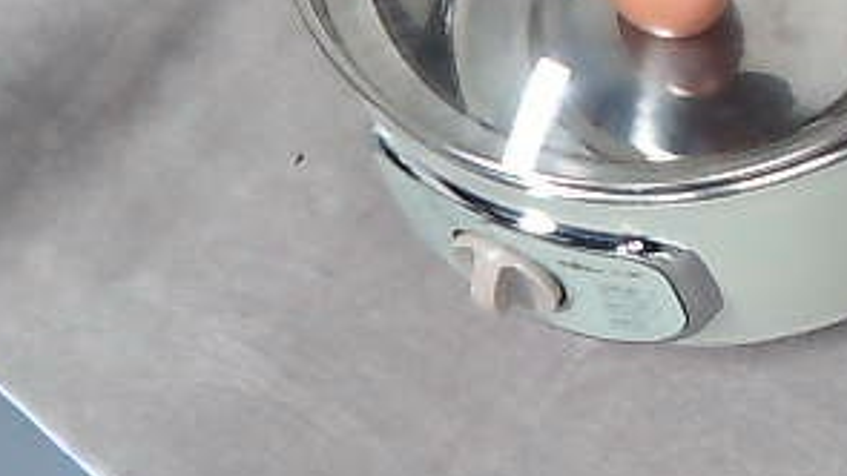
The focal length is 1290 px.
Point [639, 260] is 0.112 meters above the table.
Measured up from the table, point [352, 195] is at 0.000 meters.
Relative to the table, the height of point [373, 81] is 0.130 meters.
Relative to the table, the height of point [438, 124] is 0.129 meters.
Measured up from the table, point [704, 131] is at 0.038 meters.
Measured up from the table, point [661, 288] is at 0.097 meters.
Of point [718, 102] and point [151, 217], point [151, 217] is lower.
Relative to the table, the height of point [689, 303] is 0.087 meters.
